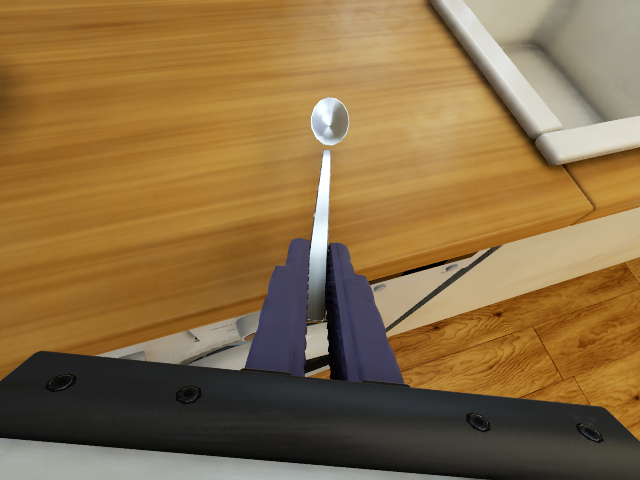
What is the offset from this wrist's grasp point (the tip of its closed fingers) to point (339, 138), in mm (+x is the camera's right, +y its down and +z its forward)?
(16, -88, 48)

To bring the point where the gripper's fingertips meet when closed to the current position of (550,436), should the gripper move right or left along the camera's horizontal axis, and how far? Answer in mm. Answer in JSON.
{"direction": "right", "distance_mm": 48}

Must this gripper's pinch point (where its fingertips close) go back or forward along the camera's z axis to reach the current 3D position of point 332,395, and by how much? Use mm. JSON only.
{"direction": "back", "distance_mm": 136}

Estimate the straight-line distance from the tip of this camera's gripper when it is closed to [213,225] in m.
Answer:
0.11

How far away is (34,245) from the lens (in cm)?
24.9

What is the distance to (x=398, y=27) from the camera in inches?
16.60

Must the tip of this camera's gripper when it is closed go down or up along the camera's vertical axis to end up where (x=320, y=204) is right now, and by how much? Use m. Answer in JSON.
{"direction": "up", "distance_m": 0.035}

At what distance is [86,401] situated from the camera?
0.06 metres

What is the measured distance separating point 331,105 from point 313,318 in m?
0.18

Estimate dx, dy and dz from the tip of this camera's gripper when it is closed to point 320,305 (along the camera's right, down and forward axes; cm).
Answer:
(0.2, 2.4, -2.3)

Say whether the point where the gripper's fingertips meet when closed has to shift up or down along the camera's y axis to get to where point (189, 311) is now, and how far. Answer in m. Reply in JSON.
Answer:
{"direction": "down", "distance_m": 0.038}

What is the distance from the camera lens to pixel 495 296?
0.92 meters

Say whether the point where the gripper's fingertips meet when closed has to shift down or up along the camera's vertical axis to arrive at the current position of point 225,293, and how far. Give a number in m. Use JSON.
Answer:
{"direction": "down", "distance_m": 0.027}

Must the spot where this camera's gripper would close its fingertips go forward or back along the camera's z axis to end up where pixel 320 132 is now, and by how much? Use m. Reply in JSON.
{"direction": "forward", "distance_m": 0.054}

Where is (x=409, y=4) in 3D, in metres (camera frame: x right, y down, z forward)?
(0.117, -0.308, 0.448)

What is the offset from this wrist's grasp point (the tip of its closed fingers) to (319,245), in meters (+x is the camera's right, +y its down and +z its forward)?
(0.001, -0.008, -0.002)

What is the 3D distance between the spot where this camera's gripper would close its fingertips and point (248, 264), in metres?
0.07

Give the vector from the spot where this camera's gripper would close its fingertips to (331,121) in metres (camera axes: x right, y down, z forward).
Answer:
(0.011, -0.106, 0.065)
